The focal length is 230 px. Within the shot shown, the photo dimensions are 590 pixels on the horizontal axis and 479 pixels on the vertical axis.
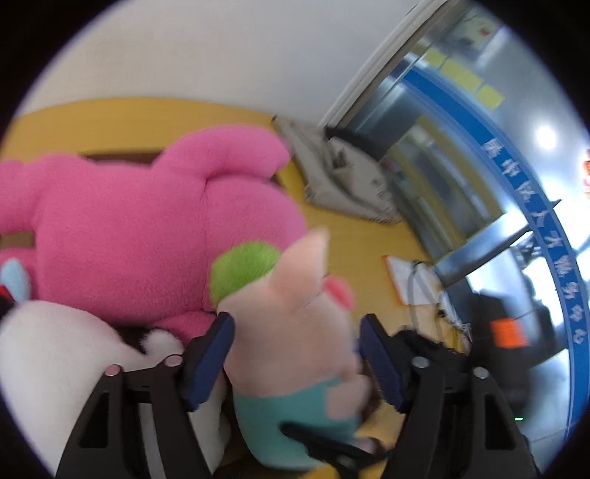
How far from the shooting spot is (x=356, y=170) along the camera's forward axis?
1.712ft

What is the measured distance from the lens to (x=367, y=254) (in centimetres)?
44.1

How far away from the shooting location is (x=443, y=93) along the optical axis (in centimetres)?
44.8

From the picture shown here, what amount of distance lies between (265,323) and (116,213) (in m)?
0.142

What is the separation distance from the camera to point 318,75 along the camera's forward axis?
1.733ft

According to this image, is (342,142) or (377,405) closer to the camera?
(377,405)

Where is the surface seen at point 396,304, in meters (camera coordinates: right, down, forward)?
(0.202, 0.099, 0.405)

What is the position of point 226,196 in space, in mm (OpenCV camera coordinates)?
(-57, -49, 185)

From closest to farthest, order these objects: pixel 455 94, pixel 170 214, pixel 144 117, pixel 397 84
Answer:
pixel 170 214, pixel 144 117, pixel 455 94, pixel 397 84

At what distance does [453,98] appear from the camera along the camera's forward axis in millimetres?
430

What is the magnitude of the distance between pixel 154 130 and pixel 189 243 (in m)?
0.342

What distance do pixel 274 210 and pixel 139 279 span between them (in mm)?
132

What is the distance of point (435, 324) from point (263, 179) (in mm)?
494

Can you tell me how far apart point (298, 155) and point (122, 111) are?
0.427m

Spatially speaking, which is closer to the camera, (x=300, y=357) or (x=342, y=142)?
(x=300, y=357)

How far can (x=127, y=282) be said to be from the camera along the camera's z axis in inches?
5.70

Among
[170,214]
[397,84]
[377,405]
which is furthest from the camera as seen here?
[397,84]

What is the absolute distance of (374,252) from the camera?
0.458 m

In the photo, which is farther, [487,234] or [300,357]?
[487,234]

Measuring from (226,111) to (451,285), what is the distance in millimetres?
800

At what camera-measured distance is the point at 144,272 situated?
153 millimetres

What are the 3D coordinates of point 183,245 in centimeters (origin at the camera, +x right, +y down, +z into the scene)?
(-8.8, -0.7, 16.8)

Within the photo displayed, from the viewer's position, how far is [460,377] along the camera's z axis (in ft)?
0.220
